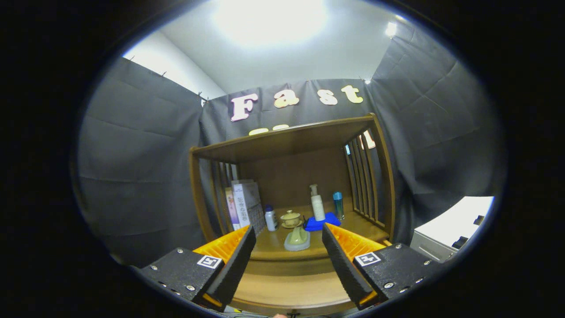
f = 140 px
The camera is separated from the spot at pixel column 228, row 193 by 519 millimeters.
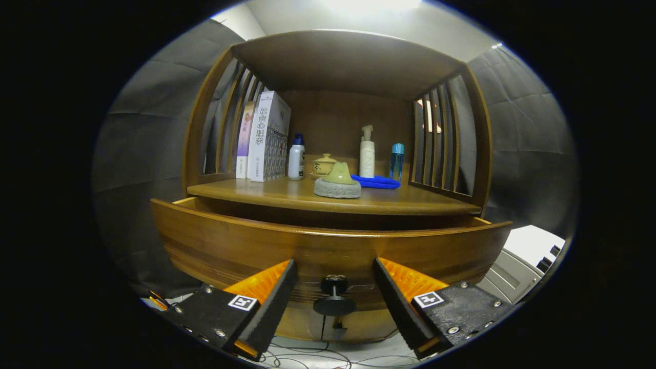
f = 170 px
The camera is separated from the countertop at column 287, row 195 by 248 millimeters.
